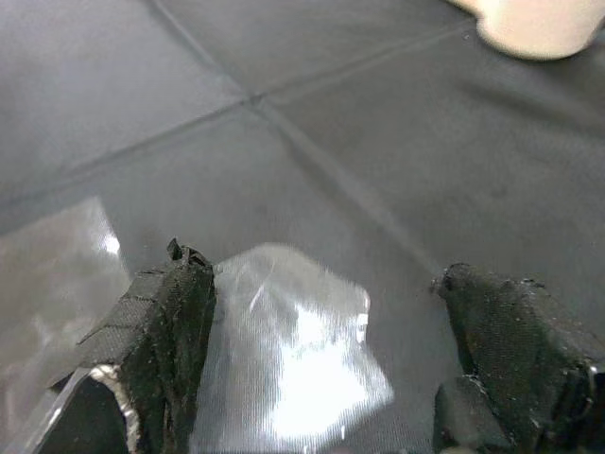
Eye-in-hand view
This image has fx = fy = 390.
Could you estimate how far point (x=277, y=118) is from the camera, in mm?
Estimated at 185 mm.
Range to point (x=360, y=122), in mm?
The camera is 181 mm from point (x=360, y=122).
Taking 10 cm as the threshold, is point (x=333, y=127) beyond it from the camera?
Yep
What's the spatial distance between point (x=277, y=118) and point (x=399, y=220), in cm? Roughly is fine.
Roughly 8 cm.
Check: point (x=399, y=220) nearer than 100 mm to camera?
Nope
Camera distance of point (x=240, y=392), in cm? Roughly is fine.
It's roughly 10 cm from the lens.
